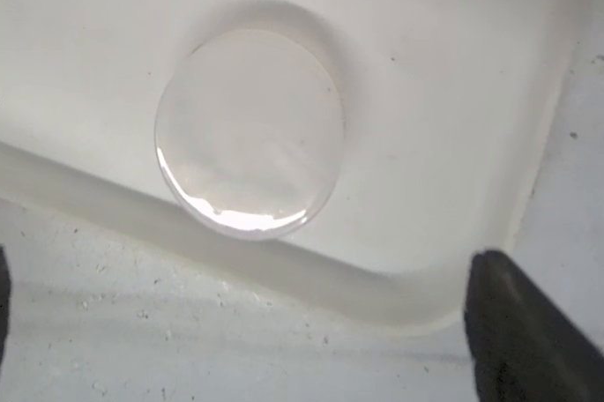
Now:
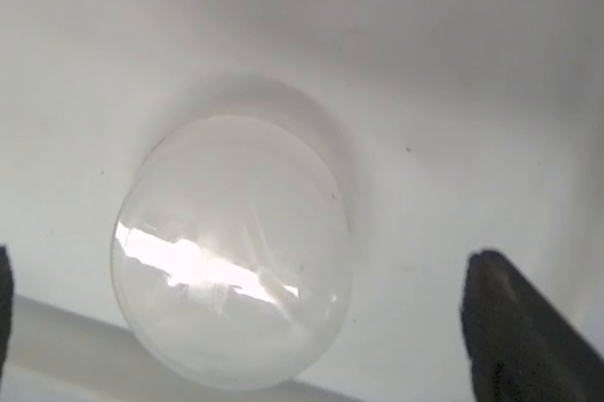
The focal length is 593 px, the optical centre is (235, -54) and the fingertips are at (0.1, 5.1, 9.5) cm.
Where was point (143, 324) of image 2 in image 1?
[184, 195]
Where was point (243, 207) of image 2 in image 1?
[254, 113]
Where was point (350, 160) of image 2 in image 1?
[345, 66]
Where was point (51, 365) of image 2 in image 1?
[108, 221]
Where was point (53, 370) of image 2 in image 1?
[109, 232]
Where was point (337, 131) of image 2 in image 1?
[334, 42]
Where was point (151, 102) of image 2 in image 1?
[189, 12]
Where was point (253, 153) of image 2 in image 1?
[266, 61]
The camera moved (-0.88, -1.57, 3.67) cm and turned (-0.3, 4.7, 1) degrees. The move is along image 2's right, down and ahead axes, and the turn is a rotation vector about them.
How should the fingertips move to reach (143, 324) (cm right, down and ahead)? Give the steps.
In image 1: (184, 195)
Lens distortion: small
Without the rotation = (184, 195) rotated by (0.3, -4.7, -1) degrees = (139, 195)
Parallax in y = 195 − 324 = -129 px
Pixels from centre = 195 − (-54) = 249 px
Depth = (focal length × move down − pixels from centre × move ahead) / parallax = (593 × (-1.57) − 249 × 3.67) / (-129) = (-931.01 − 913.83) / (-129) = -1844.84 / (-129) = 14.3 cm
Right of the camera ≈ -2.2 cm
Down from the camera ≈ 8.5 cm
Offset = (right, down, depth) − fingertips = (-2.2, 8.5, 14.3) − (0.1, 5.1, 9.5) = (-2.3, 3.4, 4.8) cm
Between the fingers? no
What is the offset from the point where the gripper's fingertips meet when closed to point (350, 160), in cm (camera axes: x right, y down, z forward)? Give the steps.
In image 1: (345, 66)
Lens distortion: small
Without the rotation = (345, 66) rotated by (0.3, -4.7, -1) degrees = (297, 60)
Parallax in y = 60 − 160 = -100 px
Pixels from centre = 60 − (-54) = 114 px
Depth = (focal length × move down − pixels from centre × move ahead) / parallax = (593 × (-1.57) − 114 × 3.67) / (-100) = (-931.01 − 418.38) / (-100) = -1349.39 / (-100) = 13.5 cm
Right of the camera ≈ 2.6 cm
Down from the camera ≈ 4.6 cm
Offset = (right, down, depth) − fingertips = (2.6, 4.6, 13.5) − (0.1, 5.1, 9.5) = (2.5, -0.5, 4.0) cm
Between the fingers? no
